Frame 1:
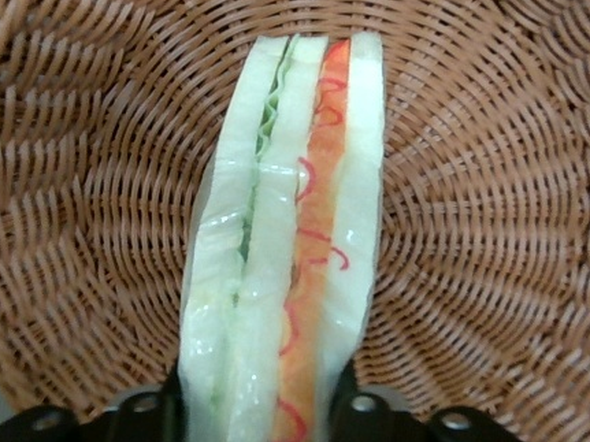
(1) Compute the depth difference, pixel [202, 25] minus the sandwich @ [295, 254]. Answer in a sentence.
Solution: Pixel [202, 25] is farther by 6.4 cm.
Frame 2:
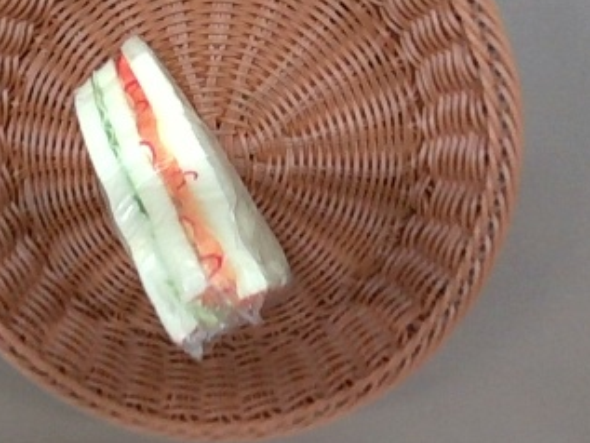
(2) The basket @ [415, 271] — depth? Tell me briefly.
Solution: 38.6 cm from the camera.
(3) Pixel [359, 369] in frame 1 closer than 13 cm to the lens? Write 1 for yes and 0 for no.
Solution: 0
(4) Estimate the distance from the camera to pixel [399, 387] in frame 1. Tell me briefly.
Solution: About 25.3 cm.
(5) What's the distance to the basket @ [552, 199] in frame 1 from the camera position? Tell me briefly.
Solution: Close to 21.7 cm.
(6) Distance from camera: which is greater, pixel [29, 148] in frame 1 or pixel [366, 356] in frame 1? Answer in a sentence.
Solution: That's pixel [366, 356] in frame 1.
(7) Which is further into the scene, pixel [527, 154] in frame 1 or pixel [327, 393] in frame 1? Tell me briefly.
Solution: Farther: pixel [527, 154] in frame 1
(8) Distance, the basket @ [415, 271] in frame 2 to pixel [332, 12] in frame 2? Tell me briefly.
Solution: Approximately 13.8 cm.
